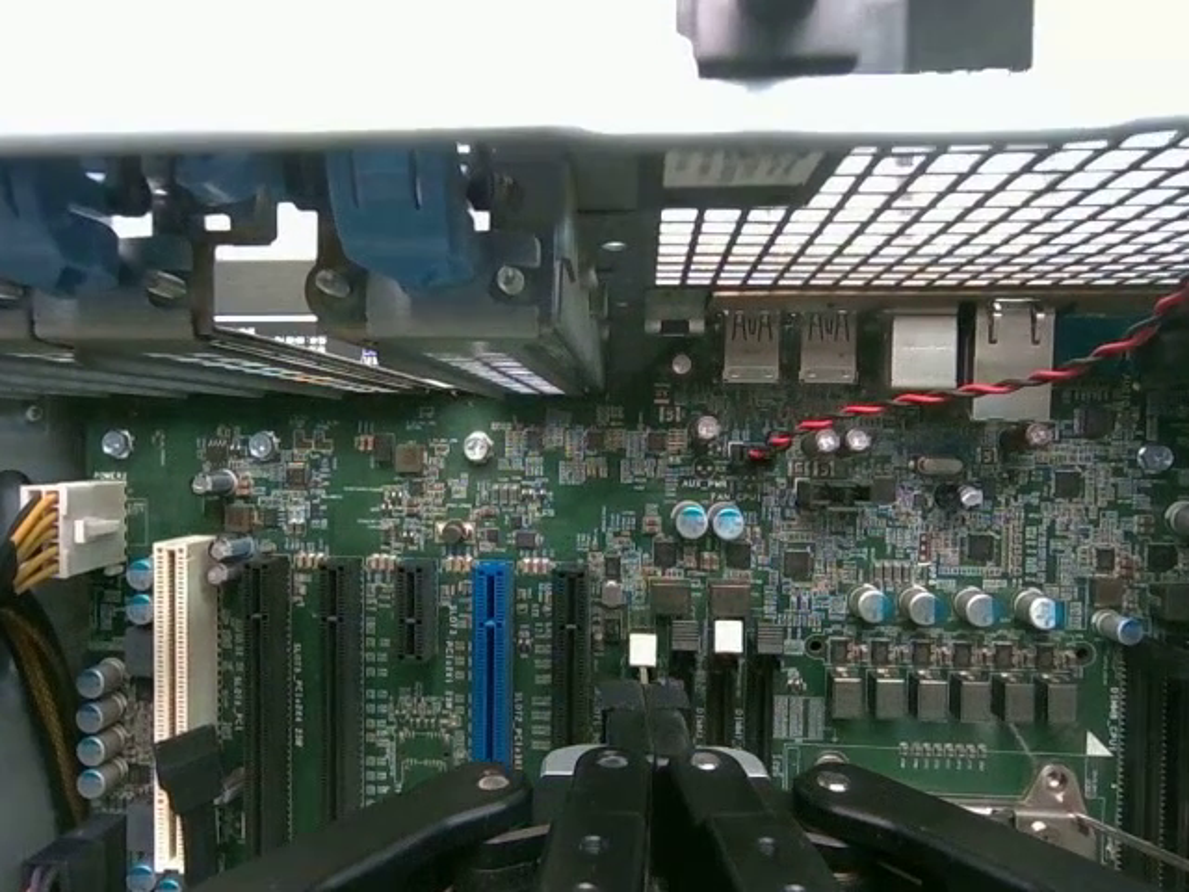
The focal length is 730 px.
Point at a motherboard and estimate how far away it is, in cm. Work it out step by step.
Position in the image: (905, 595)
Edges: (93, 638), (1149, 600)
Apparent size = √((1149 - 93)² + (638 - 600)²) = 1057 px
Real size ≈ 28.0 cm
Distance from the camera = focal length × real size / apparent size = 730 × 28.0 / 1057 = 19.3 cm
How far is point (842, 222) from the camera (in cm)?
10.7
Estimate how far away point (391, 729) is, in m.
0.196
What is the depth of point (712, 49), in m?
0.041
